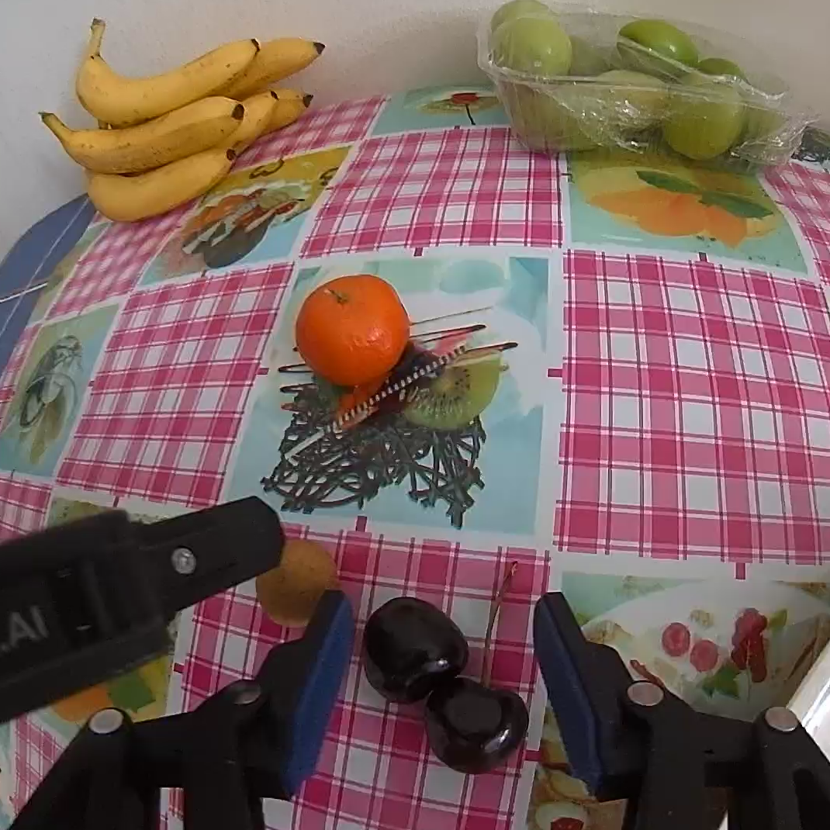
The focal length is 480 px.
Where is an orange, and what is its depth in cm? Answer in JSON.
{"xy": [353, 323], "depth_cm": 14.8}
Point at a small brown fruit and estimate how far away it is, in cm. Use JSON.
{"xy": [288, 593], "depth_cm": 13.0}
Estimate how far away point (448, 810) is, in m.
0.12
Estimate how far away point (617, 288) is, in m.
0.17
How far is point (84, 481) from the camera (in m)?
0.19
